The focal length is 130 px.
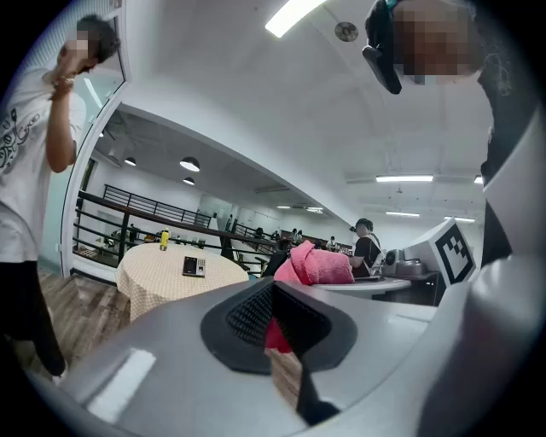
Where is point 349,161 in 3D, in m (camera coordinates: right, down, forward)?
(2.545, -1.786, 3.671)

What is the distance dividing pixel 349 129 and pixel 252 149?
251.5 centimetres

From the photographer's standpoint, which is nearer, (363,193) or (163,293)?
(163,293)

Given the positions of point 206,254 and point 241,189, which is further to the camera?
point 241,189

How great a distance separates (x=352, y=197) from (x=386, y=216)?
2.321 meters

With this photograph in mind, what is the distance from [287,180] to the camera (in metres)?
2.619

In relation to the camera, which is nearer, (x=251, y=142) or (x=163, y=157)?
(x=251, y=142)

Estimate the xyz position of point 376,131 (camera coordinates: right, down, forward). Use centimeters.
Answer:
(253.7, -206.3, 225.6)

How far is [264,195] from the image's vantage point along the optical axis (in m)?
9.105

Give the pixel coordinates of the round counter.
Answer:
[149, 287]

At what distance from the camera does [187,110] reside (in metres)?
1.377

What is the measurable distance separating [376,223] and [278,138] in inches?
251.99

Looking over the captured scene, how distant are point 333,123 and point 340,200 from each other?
270.0 centimetres

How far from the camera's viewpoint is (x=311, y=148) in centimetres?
331.1

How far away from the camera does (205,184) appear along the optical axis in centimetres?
712.3

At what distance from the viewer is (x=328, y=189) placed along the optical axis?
381.8 cm

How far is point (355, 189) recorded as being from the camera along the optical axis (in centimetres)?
502.0

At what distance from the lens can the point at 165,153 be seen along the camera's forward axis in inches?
207.55
